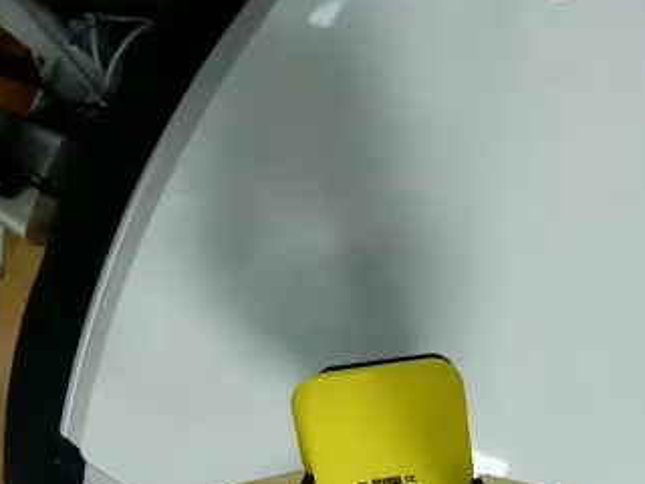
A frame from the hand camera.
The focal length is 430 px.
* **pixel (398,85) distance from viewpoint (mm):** 195
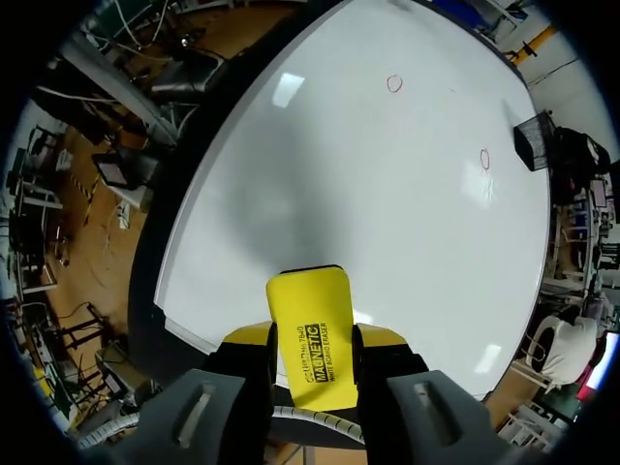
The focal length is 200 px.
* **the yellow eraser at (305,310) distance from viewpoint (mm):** 100
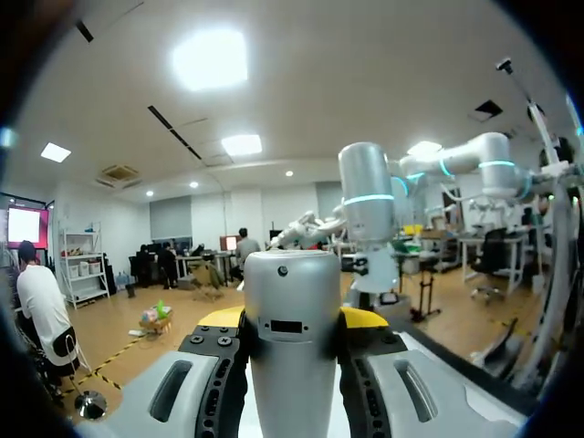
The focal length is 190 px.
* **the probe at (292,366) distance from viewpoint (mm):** 70
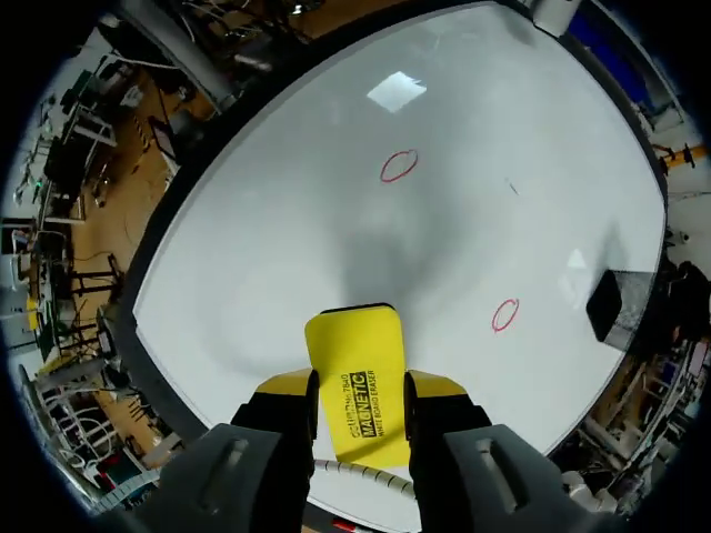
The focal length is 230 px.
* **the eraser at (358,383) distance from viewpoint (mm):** 98
